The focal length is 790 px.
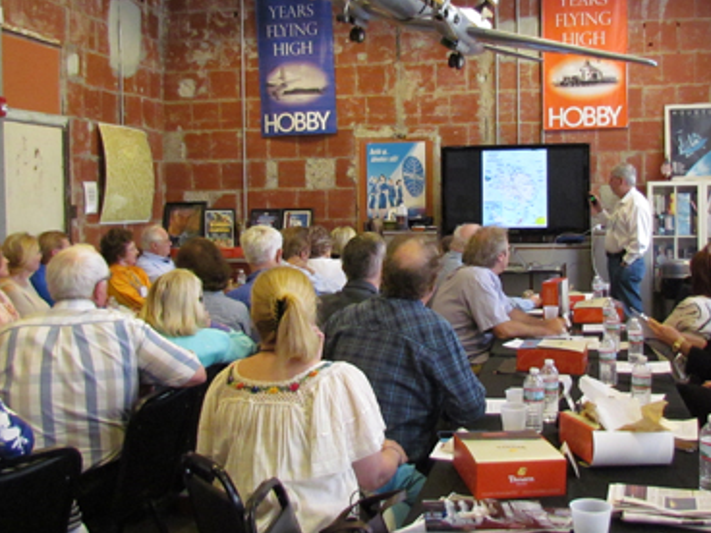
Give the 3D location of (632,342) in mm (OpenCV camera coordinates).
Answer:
(1240, 341, 3480)

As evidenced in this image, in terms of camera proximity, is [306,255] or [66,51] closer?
[306,255]

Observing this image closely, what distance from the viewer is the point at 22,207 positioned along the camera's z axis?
660 cm

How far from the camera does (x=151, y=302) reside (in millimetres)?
3594

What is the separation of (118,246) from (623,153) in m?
5.45

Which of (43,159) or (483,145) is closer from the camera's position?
(43,159)

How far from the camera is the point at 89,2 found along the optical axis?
780cm

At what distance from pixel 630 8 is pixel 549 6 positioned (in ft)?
2.84

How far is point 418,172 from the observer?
28.6 ft

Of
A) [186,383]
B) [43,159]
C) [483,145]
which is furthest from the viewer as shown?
[483,145]

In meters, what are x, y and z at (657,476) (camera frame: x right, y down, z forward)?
(0.81, 0.56, 2.10)

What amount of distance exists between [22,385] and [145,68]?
21.8ft

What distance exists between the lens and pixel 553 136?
839 cm

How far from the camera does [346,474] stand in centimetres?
224

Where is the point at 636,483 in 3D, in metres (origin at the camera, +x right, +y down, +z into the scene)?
(0.73, 0.57, 2.05)

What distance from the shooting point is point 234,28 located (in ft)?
29.8

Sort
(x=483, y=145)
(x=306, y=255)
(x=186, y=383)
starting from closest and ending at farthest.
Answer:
1. (x=186, y=383)
2. (x=306, y=255)
3. (x=483, y=145)

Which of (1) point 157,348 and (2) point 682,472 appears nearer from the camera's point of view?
(2) point 682,472

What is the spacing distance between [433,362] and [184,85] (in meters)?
7.33

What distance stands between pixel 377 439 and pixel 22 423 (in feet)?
3.33

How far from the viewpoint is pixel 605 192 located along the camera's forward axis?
814 centimetres

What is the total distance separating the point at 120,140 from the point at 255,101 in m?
1.66

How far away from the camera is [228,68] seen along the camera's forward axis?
9.14m
